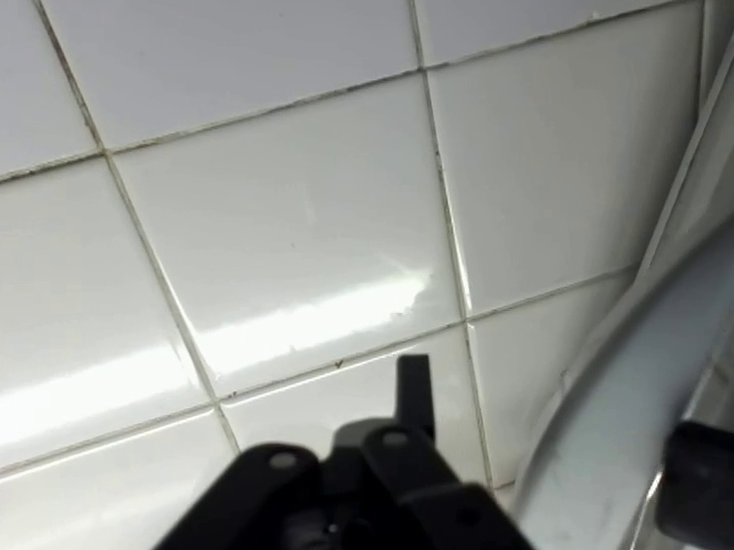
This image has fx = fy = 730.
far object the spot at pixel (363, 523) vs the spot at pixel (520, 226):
The spot at pixel (520, 226)
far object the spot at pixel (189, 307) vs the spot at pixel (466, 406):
The spot at pixel (466, 406)
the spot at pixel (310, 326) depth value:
0.302 metres
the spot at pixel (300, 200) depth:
0.274 metres
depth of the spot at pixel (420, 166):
0.278 metres
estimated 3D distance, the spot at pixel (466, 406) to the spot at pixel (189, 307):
0.140 metres
